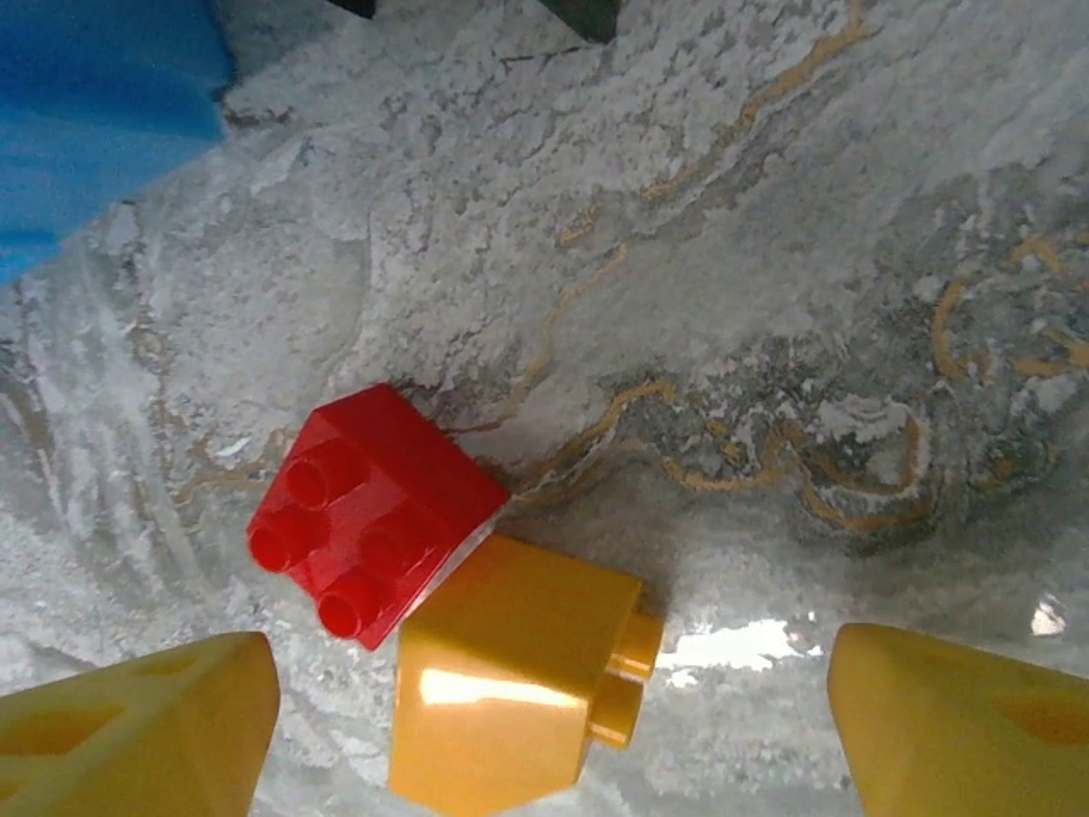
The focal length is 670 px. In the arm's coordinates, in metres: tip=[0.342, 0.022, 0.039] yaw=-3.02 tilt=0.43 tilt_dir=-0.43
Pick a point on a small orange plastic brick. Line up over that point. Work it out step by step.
Small orange plastic brick: at (528, 656)
Going straight down, the gripper lands at: (554, 660)
Offset right in the picture ≈ -0.003 m
Offset up in the picture ≈ 0.002 m
Picture right, in the arm's axes = (cos(yaw), sin(yaw)) = (cos(-3.02), sin(-3.02)) = (-0.993, -0.121)
Picture up, in the arm's axes = (-sin(yaw), cos(yaw)) = (0.121, -0.993)
Move = offset right × picture right + offset up × picture up = -0.003 × (-0.993, -0.121) + 0.002 × (0.121, -0.993) = (0.003, -0.002) m
Target = tip + move = (0.342, 0.022) + (0.003, -0.002) = (0.345, 0.020) m
Length of the move = √(0.003² + (-0.002)²) = 0.004 m
Already lined up (within 0.02 m)? 0.004 < 0.02, so yes
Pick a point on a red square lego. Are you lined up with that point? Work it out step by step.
Red square lego: at (371, 501)
Going straight down, the gripper lands at: (554, 660)
Offset right in the picture ≈ -0.032 m
Offset up in the picture ≈ 0.019 m
Picture right, in the arm's axes = (cos(yaw), sin(yaw)) = (cos(-3.02), sin(-3.02)) = (-0.993, -0.121)
Picture up, in the arm's axes = (-sin(yaw), cos(yaw)) = (0.121, -0.993)
Move = offset right × picture right + offset up × picture up = -0.032 × (-0.993, -0.121) + 0.019 × (0.121, -0.993) = (0.034, -0.015) m
Target = tip + move = (0.342, 0.022) + (0.034, -0.015) = (0.376, 0.007) m
Length of the move = √(0.034² + (-0.015)²) = 0.037 m
Lined up (within 0.02 m)? 0.037 ≥ 0.02, so no
